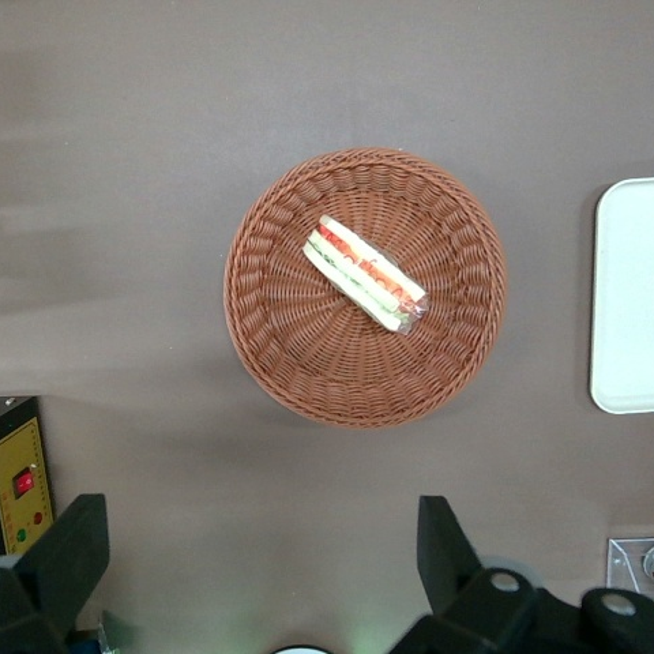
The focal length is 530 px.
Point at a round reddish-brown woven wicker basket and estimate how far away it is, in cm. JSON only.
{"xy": [275, 341], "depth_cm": 60.1}
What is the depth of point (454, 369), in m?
0.577
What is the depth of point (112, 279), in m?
0.610
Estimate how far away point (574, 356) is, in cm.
61.1
